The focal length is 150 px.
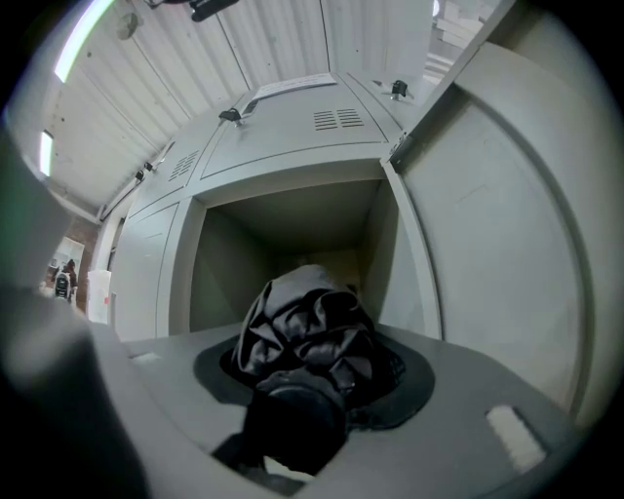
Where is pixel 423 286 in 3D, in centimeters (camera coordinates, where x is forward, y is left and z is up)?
(9.0, -8.0, -2.8)

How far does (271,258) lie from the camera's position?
0.481 meters

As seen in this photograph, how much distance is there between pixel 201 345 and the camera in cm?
5.3

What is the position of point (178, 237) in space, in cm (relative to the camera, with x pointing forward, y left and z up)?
(14.4, 16.6, 1.3)

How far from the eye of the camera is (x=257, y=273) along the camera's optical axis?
1.227 ft

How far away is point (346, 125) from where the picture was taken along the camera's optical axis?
161 millimetres

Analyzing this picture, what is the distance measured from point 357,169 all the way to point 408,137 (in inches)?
2.41

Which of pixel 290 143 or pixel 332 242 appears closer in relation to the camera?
pixel 290 143

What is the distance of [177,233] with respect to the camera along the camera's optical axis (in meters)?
0.147

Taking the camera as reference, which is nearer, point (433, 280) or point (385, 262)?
point (433, 280)

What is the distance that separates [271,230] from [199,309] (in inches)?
8.82

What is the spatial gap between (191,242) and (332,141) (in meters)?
0.215

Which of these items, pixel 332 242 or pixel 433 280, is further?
pixel 332 242

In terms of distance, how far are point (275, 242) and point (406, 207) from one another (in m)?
0.360

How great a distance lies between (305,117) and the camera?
7.17 inches

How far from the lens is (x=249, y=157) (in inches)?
6.63

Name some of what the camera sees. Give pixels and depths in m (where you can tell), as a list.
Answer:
- locker (292, 219): 0.301 m
- crumpled umbrella (306, 336)

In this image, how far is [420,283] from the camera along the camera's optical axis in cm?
9.2
